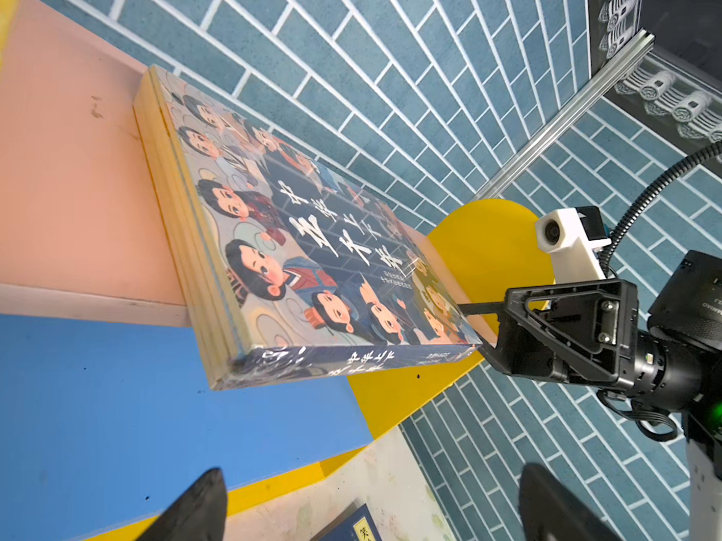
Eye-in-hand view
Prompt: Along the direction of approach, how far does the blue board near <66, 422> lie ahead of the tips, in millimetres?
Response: 162

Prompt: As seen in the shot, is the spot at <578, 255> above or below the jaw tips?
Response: above

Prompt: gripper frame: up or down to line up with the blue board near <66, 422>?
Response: down

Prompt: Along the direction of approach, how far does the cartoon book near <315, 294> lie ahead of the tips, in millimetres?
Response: 73

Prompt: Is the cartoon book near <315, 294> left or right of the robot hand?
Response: left

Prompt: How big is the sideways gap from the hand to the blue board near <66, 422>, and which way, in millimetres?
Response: 268 left

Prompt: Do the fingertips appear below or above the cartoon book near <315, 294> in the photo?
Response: below

